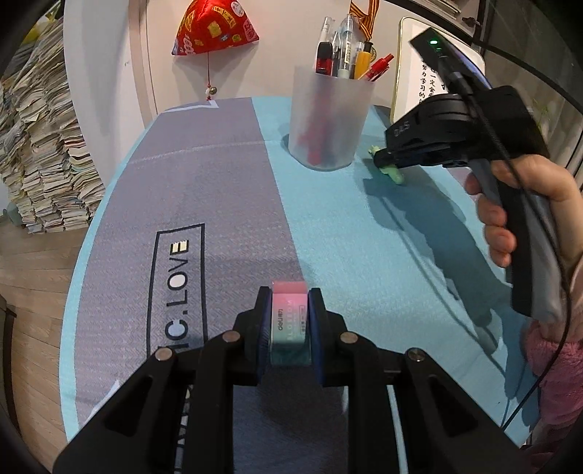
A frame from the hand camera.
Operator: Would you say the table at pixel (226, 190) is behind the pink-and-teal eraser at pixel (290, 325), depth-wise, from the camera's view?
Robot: yes
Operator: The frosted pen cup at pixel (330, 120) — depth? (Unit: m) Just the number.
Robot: 0.170
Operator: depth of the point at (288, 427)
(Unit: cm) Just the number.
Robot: 8.0
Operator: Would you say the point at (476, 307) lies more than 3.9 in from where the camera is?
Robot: yes
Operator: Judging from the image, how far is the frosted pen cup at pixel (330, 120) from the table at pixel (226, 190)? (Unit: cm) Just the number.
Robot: 10.7
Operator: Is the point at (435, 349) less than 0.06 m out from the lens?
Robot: no
